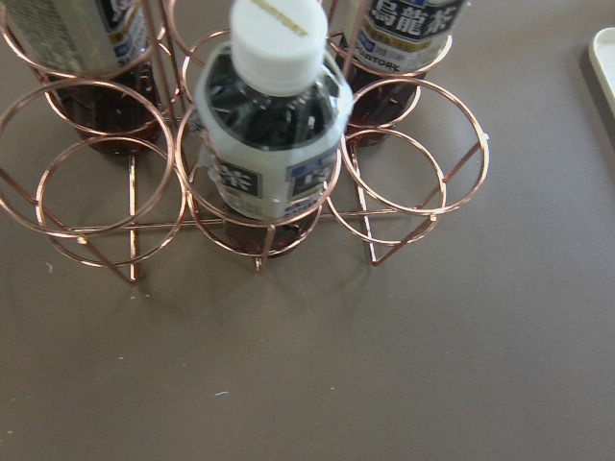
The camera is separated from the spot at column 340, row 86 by 17 cm.
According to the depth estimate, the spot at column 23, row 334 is 29 cm from the camera.
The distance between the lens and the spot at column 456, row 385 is 33 cm.
